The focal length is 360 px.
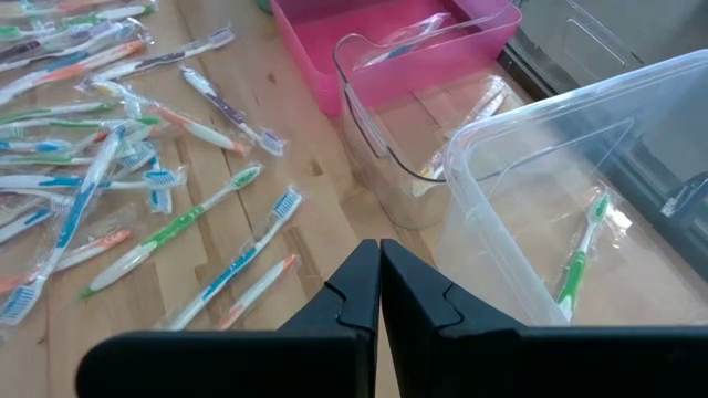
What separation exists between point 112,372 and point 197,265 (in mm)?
310

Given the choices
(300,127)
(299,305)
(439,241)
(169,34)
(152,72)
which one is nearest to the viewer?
(299,305)

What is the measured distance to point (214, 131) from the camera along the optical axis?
15.22 inches

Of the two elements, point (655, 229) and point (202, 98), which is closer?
point (655, 229)

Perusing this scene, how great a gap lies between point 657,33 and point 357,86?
265mm

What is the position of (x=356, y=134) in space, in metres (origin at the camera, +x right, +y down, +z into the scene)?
(0.006, -0.064, 0.368)

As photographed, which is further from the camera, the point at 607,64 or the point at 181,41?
the point at 181,41

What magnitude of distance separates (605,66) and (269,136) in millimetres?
343

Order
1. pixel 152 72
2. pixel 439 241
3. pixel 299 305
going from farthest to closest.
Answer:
1. pixel 152 72
2. pixel 439 241
3. pixel 299 305

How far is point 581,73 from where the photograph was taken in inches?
14.70

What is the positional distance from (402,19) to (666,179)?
0.36m

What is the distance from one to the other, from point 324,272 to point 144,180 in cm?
20.1

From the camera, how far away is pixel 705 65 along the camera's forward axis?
25.5 centimetres

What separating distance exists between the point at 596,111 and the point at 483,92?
197 millimetres

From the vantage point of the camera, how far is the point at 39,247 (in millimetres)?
320

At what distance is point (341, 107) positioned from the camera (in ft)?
1.28

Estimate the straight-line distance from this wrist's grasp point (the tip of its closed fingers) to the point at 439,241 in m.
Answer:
0.24

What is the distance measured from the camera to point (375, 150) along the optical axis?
287 millimetres

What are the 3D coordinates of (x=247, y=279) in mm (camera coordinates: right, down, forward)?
(-91, 71, 315)

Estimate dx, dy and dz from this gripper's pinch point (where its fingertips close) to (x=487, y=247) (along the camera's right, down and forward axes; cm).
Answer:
(6.2, 0.8, 8.3)

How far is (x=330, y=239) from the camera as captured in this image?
336mm

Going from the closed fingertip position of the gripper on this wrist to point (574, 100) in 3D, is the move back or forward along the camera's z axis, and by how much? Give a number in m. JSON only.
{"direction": "forward", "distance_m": 0.120}

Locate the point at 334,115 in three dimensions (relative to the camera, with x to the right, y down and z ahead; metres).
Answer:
(-0.019, -0.093, 0.410)

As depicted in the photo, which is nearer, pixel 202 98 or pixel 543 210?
pixel 543 210

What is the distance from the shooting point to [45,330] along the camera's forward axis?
11.34 inches

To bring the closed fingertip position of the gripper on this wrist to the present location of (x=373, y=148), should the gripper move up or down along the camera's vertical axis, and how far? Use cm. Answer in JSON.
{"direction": "up", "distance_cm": 5.7}

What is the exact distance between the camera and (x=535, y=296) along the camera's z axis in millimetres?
175
